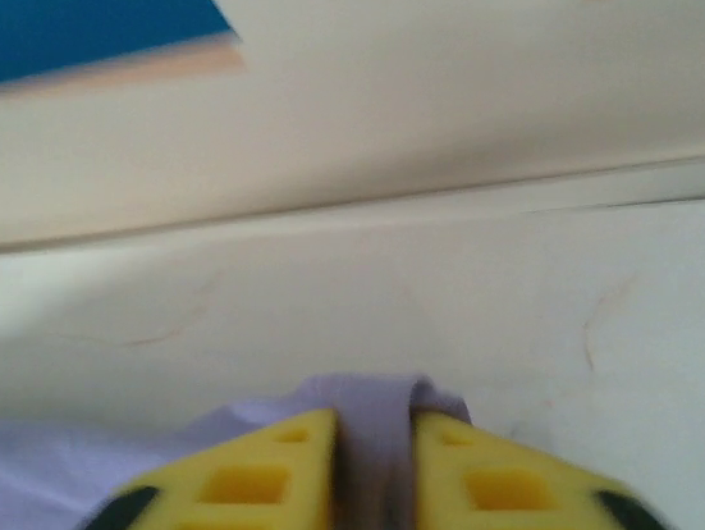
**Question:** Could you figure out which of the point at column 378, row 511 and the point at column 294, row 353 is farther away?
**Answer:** point at column 294, row 353

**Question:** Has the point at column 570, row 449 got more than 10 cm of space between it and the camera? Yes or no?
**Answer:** Yes.

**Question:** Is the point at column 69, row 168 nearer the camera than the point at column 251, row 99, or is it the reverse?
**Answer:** point at column 251, row 99

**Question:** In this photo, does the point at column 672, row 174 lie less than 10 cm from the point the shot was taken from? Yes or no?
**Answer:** No.

